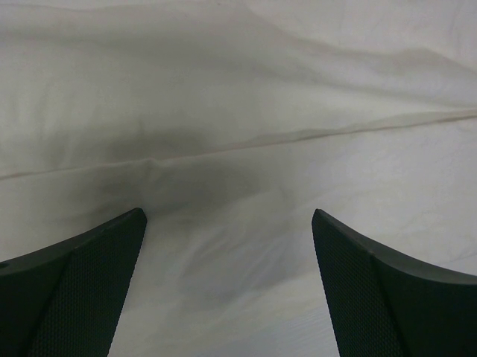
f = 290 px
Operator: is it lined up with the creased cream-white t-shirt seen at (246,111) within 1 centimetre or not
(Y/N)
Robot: N.
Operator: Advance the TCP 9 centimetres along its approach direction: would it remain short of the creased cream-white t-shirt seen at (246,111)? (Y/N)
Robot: N.
